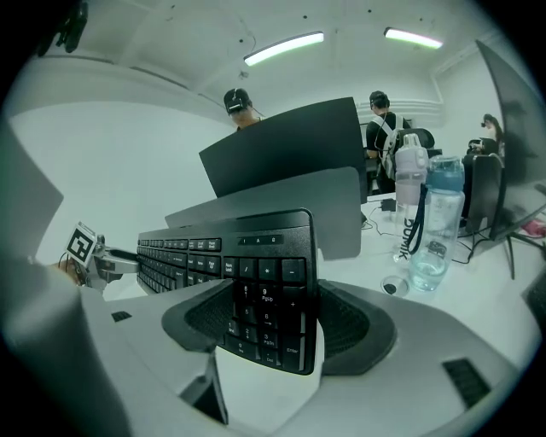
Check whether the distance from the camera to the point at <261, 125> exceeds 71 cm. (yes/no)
No
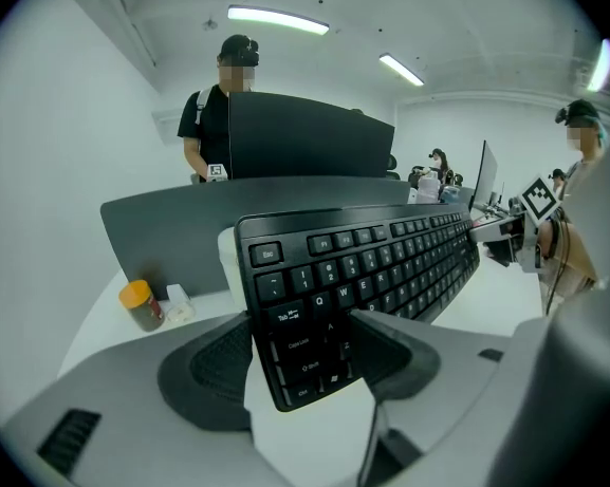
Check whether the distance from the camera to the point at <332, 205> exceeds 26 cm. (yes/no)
Yes
